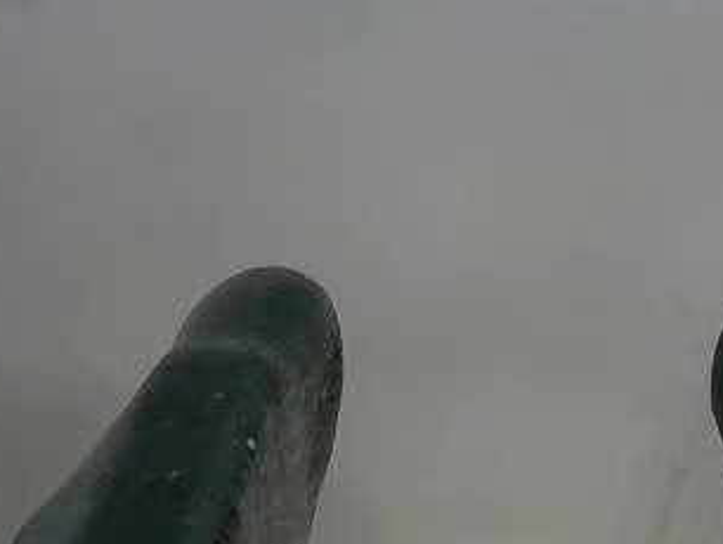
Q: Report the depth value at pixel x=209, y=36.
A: 53.2 cm
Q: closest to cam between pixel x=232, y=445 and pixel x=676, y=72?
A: pixel x=232, y=445
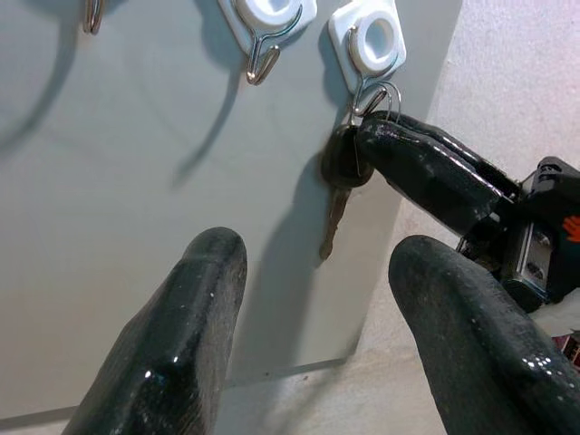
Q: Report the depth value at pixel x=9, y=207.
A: 12.8 cm
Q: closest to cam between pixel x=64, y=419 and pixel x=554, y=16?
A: pixel x=64, y=419
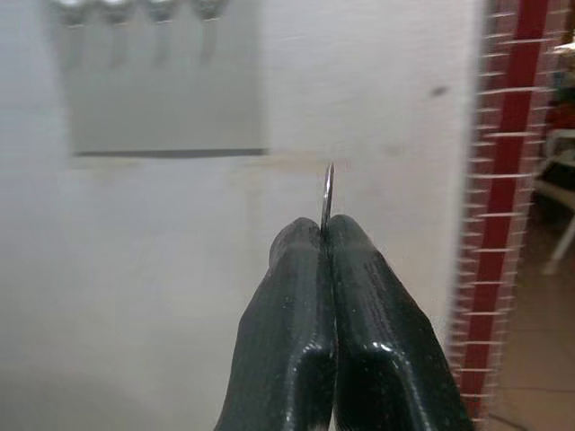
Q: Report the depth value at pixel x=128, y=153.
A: 53.1 cm
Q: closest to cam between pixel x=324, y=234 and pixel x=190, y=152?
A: pixel x=324, y=234
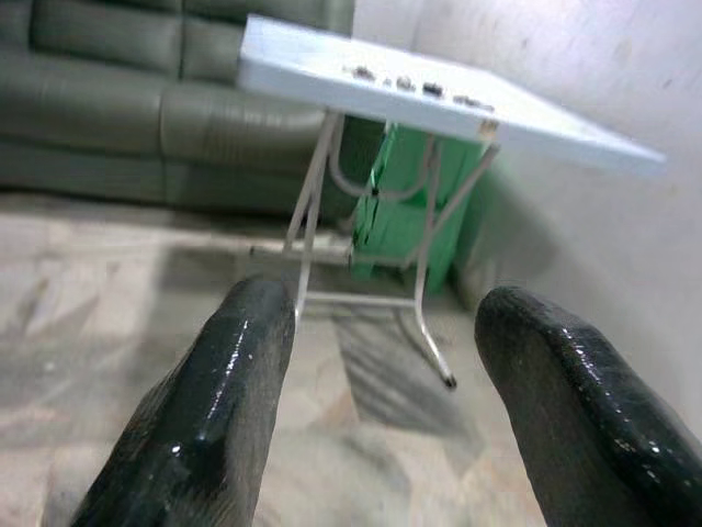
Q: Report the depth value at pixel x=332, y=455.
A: 95.0 cm
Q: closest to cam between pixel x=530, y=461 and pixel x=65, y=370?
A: pixel x=530, y=461
